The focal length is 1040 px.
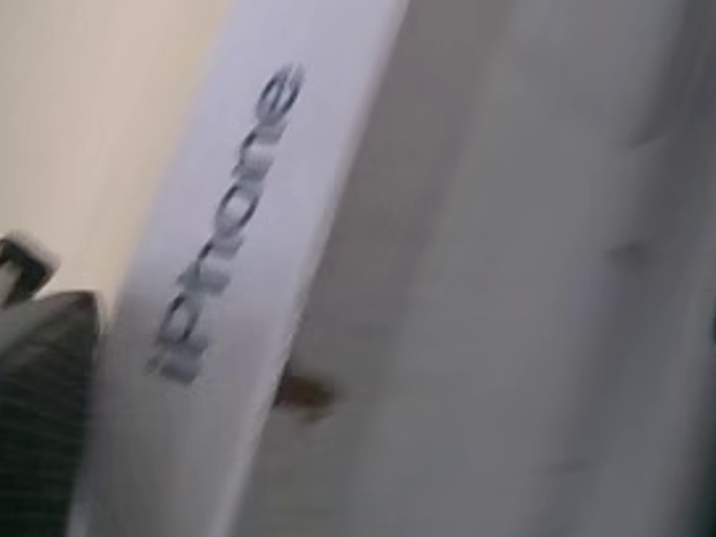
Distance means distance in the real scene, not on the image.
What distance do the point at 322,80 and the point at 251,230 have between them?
14 mm

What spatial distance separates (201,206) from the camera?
9.3 cm

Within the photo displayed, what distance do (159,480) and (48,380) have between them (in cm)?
1.2

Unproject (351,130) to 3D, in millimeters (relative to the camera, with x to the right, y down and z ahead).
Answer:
(-1, -11, 85)

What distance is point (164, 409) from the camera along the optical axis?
8.6 centimetres

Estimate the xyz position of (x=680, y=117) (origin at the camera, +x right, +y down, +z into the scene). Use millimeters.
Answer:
(42, -20, 136)

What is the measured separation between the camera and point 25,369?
0.247 feet

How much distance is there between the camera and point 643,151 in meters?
0.13

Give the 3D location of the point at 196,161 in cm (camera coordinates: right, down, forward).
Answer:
(-1.5, -1.0, 9.5)

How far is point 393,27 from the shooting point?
0.285ft

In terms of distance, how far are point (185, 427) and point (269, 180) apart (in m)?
0.02

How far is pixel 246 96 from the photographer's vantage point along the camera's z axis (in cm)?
9.4

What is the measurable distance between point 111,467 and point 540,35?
0.07m

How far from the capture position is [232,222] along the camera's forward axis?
8.9 cm

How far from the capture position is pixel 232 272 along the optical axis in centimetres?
8.7

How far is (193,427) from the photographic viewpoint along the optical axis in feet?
0.27

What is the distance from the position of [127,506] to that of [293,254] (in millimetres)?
25

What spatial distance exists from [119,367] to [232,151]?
0.02 m
